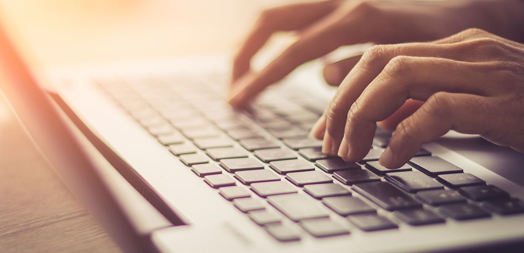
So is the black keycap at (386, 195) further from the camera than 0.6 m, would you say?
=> no
